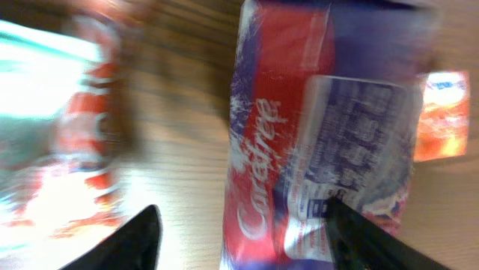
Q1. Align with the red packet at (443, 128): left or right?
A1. right

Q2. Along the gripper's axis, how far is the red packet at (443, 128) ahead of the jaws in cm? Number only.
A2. 12.1

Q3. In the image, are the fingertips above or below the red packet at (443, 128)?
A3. below

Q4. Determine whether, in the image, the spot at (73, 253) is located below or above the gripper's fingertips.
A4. below

